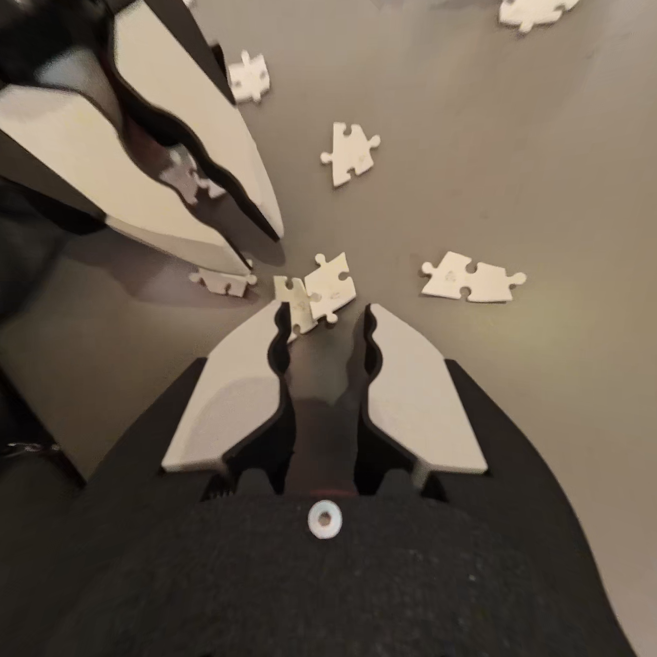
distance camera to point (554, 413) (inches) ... 4.8
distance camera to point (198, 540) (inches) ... 1.8
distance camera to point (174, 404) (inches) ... 2.9
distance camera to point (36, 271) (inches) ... 8.3
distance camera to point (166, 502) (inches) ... 2.1
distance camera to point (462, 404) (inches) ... 3.0
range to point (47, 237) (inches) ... 8.2
